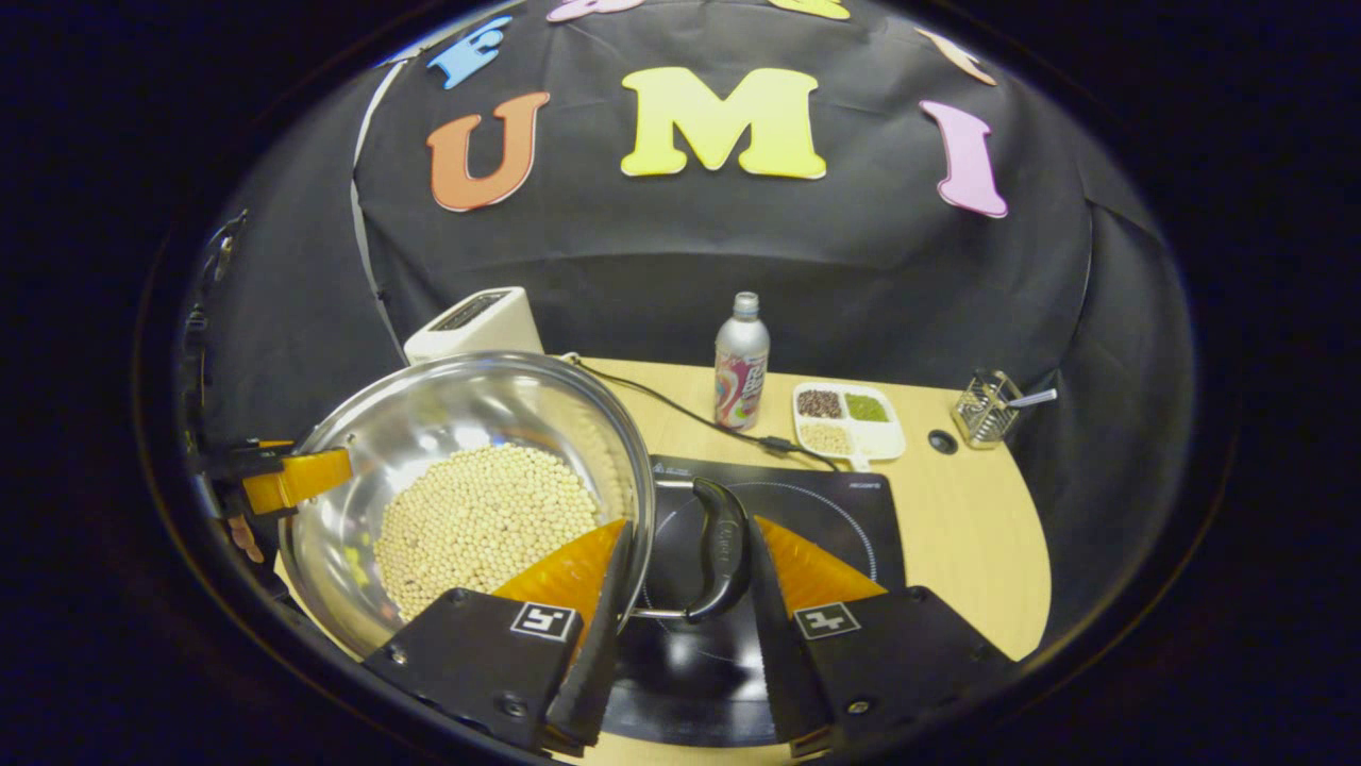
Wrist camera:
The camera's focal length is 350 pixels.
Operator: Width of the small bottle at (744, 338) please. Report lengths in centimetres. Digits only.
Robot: 6.2
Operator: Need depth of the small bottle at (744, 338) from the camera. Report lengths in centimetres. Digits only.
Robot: 38.9
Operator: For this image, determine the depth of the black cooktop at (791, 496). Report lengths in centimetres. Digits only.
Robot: 31.8
